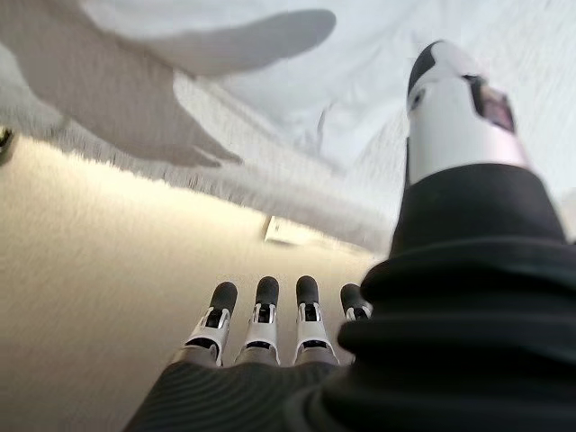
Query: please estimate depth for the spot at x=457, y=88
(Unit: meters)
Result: About 0.068 meters from the camera.
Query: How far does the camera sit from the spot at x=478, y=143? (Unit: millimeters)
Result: 59 millimeters.
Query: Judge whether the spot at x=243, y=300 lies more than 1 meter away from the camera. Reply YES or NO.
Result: NO.
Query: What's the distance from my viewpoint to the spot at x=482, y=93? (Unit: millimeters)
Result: About 65 millimeters.
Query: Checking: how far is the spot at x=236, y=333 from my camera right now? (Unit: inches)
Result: The camera is 28.9 inches from the spot at x=236, y=333.
